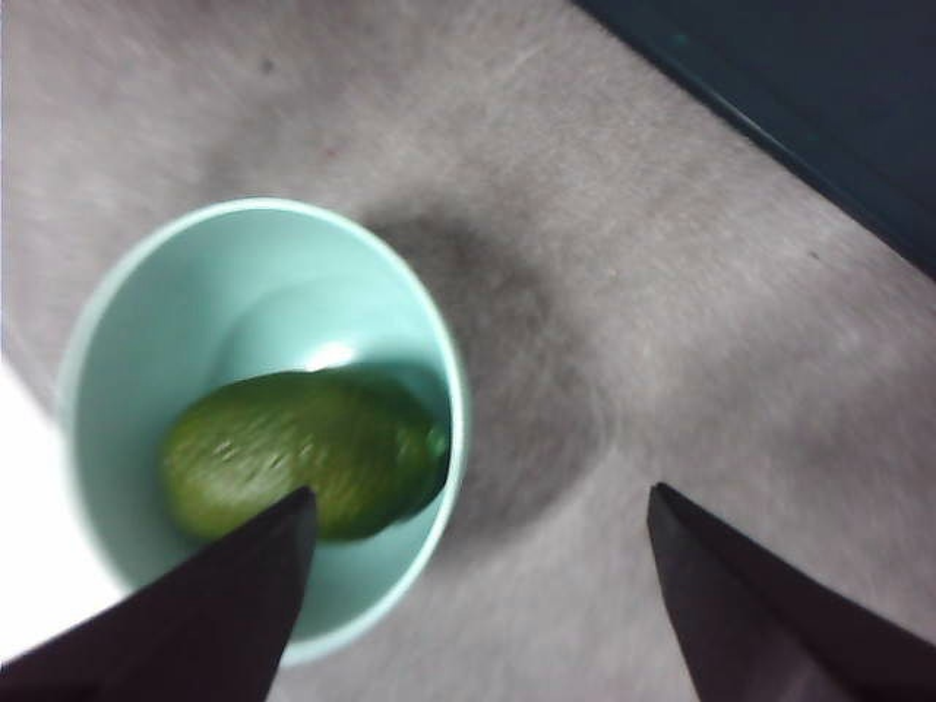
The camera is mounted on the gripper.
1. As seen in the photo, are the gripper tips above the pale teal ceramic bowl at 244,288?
no
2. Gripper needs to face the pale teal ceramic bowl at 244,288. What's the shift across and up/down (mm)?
76 mm left / 13 mm up
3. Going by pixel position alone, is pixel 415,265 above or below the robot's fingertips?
above
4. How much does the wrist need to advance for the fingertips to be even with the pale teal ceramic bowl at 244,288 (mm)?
101 mm
